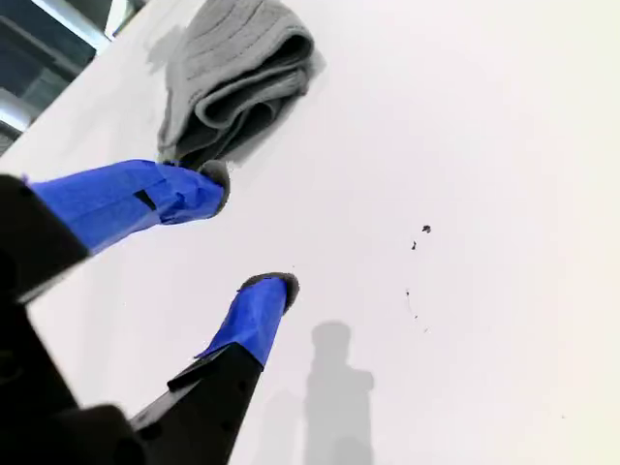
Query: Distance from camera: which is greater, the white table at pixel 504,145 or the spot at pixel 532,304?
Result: The white table at pixel 504,145
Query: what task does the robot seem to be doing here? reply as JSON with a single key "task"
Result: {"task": "wiping the table with a cloth"}
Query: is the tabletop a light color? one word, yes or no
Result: Yes
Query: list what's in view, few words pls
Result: gray folded cloth, white table, gripper fingers with blue tape, small dark specks
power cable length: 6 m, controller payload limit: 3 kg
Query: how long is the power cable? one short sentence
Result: The power cable is 6 m long.
